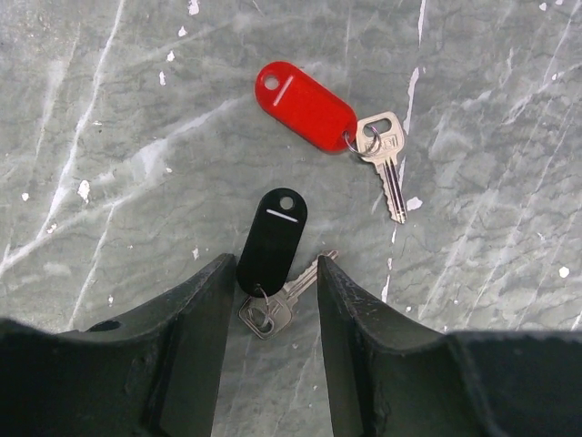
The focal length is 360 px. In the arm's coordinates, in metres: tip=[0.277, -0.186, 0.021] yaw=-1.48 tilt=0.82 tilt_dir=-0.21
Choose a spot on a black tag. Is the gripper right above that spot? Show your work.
Black tag: pixel (279, 220)
Going straight down, the gripper lands at: (289, 263)
Gap right in the picture ≈ -0.004 m
Gap up in the picture ≈ 0.018 m
Picture right, in the arm's axes = (cos(yaw), sin(yaw)) = (cos(-1.48), sin(-1.48)) = (0.091, -0.996)
Picture up, in the arm's axes = (-sin(yaw), cos(yaw)) = (0.996, 0.091)
Move = gap right × picture right + gap up × picture up = -0.004 × (0.091, -0.996) + 0.018 × (0.996, 0.091) = (0.018, 0.006) m
Target = tip + move = (0.277, -0.186) + (0.018, 0.006) = (0.295, -0.180) m
Length of the move = √(0.018² + 0.006²) = 0.019 m
Lined up (within 0.02 m)? 0.019 < 0.02, so yes
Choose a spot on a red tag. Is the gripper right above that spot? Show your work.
Red tag: pixel (289, 96)
Going straight down, the gripper lands at: (289, 263)
Gap right in the picture ≈ 0.000 m
Gap up in the picture ≈ 0.070 m
Picture right, in the arm's axes = (cos(yaw), sin(yaw)) = (cos(-1.48), sin(-1.48)) = (0.091, -0.996)
Picture up, in the arm's axes = (-sin(yaw), cos(yaw)) = (0.996, 0.091)
Move = gap right × picture right + gap up × picture up = 0.000 × (0.091, -0.996) + 0.070 × (0.996, 0.091) = (0.070, 0.006) m
Target = tip + move = (0.277, -0.186) + (0.070, 0.006) = (0.347, -0.180) m
Length of the move = √(0.070² + 0.006²) = 0.070 m
Lined up (within 0.02 m)? 0.070 ≥ 0.02, so no
